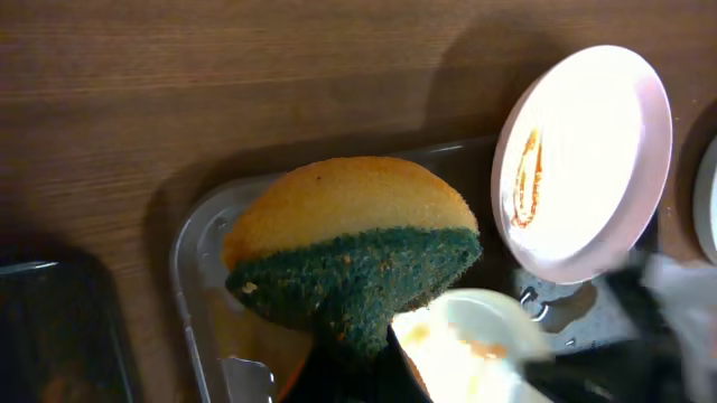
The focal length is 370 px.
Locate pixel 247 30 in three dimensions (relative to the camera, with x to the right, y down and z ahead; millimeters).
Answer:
(-69, -106, 223)

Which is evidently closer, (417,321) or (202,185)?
(202,185)

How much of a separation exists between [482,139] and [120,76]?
24.6cm

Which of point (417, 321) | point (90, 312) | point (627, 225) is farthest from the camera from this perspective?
point (627, 225)

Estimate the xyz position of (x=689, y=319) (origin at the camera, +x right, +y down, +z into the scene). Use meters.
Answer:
(0.186, 0.066, 0.203)

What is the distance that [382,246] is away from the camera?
7.5 cm

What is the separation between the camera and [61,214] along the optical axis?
0.199m

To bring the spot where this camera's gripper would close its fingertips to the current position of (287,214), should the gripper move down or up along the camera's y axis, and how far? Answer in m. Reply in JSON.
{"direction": "up", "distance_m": 0.031}

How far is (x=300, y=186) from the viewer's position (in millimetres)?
83

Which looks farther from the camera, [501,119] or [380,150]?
[501,119]

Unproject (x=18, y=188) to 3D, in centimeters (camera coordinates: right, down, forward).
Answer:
(-18.1, -0.7, 19.2)

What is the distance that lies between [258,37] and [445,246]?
0.202 m

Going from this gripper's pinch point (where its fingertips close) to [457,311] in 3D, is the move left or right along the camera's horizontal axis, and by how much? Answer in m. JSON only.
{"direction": "right", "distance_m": 0.076}

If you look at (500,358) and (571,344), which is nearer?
(500,358)

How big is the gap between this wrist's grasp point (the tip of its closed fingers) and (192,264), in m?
0.163

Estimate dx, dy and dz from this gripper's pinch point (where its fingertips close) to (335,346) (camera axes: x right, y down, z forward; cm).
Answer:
(-0.4, -0.5, -2.3)

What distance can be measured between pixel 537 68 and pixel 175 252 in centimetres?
30.5

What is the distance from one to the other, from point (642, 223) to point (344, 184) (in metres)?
0.355

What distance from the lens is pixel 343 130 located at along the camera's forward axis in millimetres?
248

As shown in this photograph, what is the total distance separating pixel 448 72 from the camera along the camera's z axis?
27.2cm

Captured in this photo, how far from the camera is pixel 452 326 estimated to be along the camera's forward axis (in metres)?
0.277

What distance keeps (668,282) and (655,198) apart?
0.151 m

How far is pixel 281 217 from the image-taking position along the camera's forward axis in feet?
0.259

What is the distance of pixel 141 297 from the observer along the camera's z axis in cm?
21.5

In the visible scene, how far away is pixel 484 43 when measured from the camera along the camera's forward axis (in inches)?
11.04

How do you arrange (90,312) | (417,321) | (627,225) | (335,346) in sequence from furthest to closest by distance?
1. (627,225)
2. (417,321)
3. (90,312)
4. (335,346)

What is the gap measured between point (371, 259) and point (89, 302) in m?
0.209
